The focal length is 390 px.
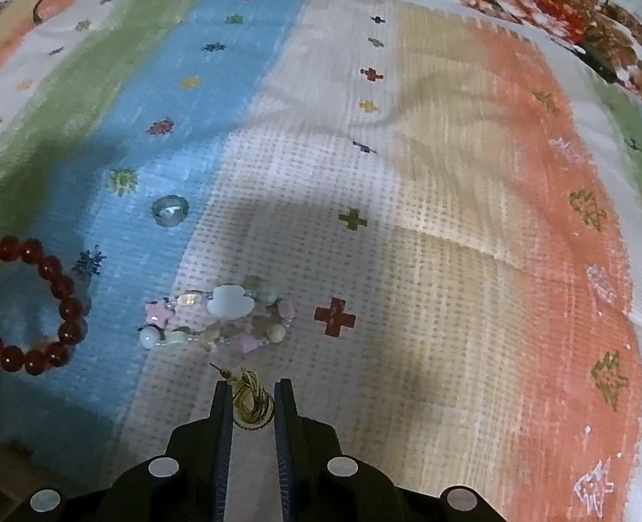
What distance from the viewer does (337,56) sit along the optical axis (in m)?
0.310

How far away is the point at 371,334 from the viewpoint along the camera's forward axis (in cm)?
18.6

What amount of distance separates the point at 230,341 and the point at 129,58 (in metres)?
0.290

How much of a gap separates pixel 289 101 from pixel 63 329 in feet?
0.699

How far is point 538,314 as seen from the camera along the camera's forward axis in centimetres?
20.3

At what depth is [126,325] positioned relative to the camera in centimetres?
17.4

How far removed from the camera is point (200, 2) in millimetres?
354

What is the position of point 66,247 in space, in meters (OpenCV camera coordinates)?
(-0.148, -0.011, 0.192)

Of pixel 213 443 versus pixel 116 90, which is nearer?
pixel 213 443

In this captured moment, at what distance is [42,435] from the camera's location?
0.140 m

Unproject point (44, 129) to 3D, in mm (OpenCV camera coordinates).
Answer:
(-216, -115, 240)

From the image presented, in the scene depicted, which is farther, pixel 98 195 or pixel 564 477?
pixel 98 195

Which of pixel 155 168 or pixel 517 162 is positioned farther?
pixel 517 162

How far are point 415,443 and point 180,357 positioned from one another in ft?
0.391

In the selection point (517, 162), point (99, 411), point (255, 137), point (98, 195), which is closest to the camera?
point (99, 411)

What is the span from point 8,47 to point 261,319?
0.496 metres

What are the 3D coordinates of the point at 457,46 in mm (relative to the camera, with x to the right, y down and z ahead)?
(155, -233, 354)

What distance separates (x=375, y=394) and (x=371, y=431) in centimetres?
1.7

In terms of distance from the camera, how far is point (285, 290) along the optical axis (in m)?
0.192

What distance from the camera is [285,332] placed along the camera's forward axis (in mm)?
181

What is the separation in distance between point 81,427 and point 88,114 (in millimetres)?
237

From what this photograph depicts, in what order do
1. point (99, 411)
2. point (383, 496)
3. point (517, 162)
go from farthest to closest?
point (517, 162)
point (99, 411)
point (383, 496)

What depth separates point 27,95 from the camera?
263 mm
